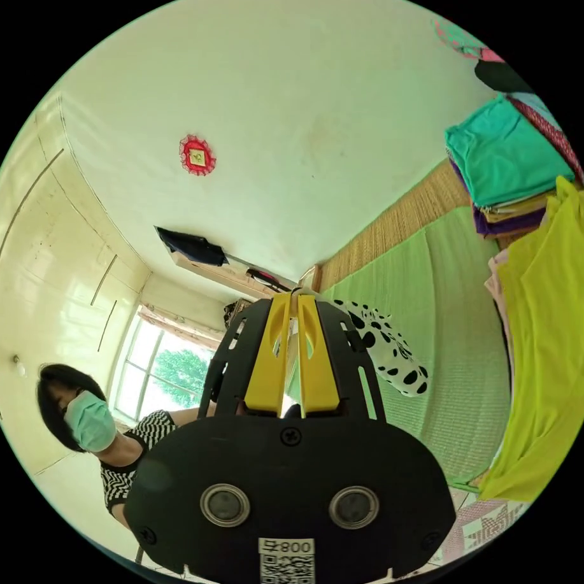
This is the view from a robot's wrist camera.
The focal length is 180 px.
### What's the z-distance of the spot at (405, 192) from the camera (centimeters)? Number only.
63.2

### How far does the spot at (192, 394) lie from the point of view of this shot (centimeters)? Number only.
277.3

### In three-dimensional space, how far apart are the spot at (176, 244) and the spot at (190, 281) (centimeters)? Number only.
144.6

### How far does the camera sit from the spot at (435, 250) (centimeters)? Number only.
43.7

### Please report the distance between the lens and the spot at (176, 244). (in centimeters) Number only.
143.9

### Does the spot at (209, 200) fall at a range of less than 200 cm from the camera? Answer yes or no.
yes

